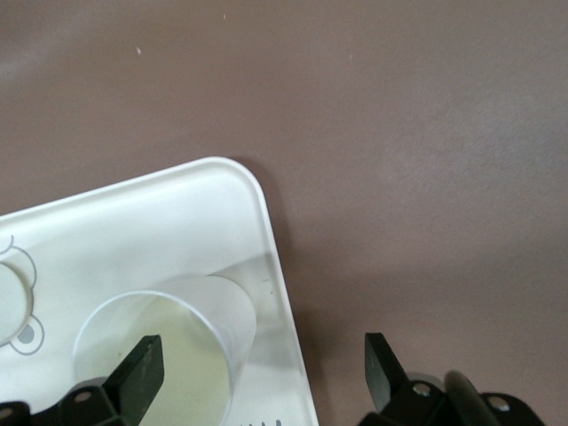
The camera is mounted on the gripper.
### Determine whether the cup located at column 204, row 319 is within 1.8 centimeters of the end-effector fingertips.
No

